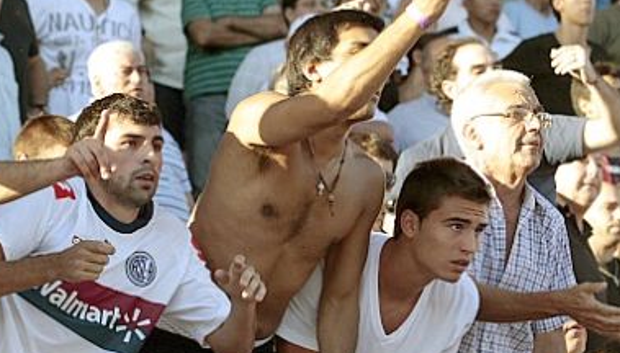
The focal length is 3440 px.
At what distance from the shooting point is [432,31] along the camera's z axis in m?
19.5

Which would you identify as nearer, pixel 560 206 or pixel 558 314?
pixel 558 314

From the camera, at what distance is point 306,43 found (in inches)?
410

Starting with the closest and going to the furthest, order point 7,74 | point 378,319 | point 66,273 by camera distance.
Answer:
1. point 66,273
2. point 378,319
3. point 7,74

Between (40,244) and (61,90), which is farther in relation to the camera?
(61,90)

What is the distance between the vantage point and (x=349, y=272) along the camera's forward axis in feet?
34.6

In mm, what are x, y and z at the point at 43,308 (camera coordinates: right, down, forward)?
(-745, 368, 9600)

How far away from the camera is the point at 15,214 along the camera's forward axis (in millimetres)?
9511

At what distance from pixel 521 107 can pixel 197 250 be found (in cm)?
135

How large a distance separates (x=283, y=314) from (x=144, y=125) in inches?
47.0

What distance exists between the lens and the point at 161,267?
32.3 feet

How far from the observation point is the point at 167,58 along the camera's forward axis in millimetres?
18378

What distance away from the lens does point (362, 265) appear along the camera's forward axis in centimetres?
1064

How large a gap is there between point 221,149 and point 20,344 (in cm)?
117

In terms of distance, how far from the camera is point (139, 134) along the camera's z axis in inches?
384

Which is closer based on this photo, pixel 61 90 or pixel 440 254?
pixel 440 254

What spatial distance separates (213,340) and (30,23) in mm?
6235

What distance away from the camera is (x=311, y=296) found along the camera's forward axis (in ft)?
35.2

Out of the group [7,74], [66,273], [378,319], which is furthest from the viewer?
[7,74]

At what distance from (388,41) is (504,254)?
7.10ft

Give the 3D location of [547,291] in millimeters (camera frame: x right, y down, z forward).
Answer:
(723, 351, 10500)

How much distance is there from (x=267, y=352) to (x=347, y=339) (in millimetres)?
321

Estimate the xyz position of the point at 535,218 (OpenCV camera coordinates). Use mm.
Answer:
(736, 136, 11226)
